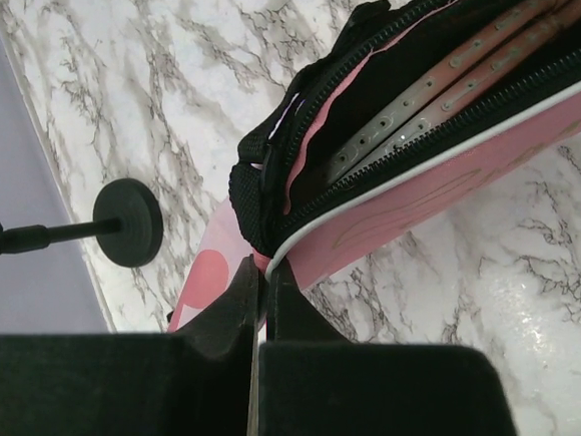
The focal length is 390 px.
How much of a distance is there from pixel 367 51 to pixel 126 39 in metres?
0.435

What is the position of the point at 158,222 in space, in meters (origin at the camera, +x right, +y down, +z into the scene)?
(-0.153, 0.005, 0.454)

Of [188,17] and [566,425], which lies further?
[188,17]

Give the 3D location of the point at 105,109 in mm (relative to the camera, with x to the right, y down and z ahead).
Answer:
(-229, -134, 482)

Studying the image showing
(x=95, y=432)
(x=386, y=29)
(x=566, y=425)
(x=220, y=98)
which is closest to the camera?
(x=95, y=432)

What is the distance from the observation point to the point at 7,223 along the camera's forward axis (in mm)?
492

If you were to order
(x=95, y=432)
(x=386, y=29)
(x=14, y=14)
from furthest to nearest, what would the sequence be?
(x=14, y=14) > (x=386, y=29) > (x=95, y=432)

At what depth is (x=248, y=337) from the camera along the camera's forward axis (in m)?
0.079

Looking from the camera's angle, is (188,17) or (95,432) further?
(188,17)

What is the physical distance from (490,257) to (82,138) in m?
0.492

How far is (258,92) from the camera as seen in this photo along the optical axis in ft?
1.249

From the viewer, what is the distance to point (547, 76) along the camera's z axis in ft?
0.299

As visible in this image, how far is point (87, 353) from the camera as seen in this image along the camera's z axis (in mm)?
33

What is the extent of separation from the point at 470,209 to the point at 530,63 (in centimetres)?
20.2

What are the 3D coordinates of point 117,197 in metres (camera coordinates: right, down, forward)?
(-0.207, -0.024, 0.466)

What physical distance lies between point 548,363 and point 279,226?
0.928 feet

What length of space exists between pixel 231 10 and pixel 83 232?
279 mm

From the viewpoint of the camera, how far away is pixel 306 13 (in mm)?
350

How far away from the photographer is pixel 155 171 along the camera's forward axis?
1.493 ft

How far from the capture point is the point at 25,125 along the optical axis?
1.829 feet

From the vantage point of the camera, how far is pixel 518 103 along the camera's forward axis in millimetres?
93

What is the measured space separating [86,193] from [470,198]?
464 mm

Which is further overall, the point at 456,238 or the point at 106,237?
the point at 106,237
